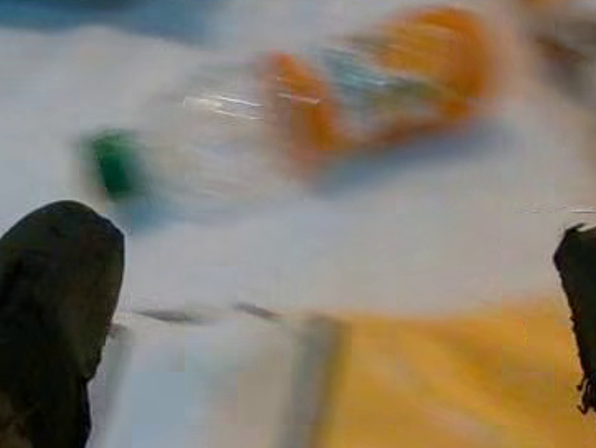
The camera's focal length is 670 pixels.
the bottle @ (291, 113) depth (from camera): 27.6 cm
point (169, 134) camera distance: 28.0 cm
farther one between point (593, 240) and point (32, 2): point (32, 2)
deeper object, point (383, 174) vs point (109, 247): point (383, 174)
